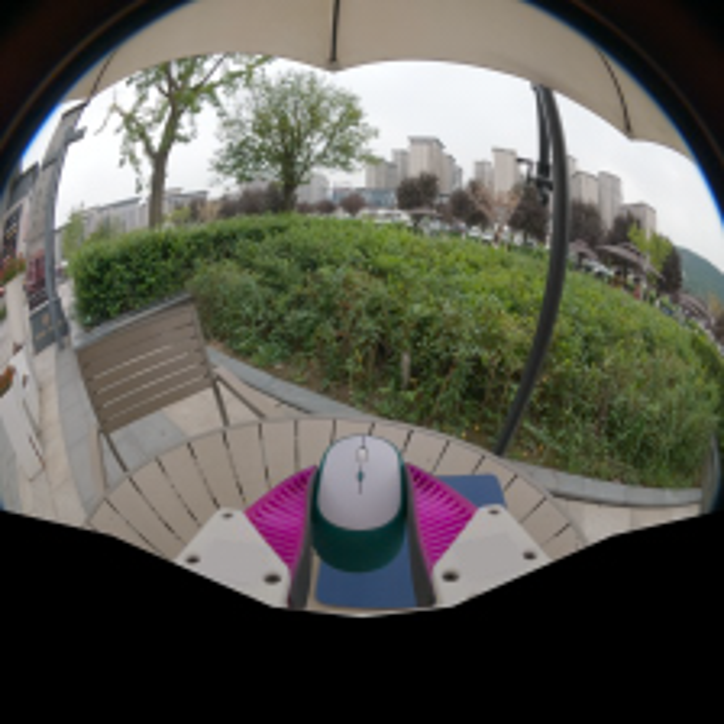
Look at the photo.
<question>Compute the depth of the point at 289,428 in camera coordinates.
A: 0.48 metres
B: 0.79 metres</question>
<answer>A</answer>
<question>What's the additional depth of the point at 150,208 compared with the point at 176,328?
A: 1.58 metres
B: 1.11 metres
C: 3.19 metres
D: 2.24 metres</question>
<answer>D</answer>
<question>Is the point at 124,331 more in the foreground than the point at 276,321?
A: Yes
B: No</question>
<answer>A</answer>
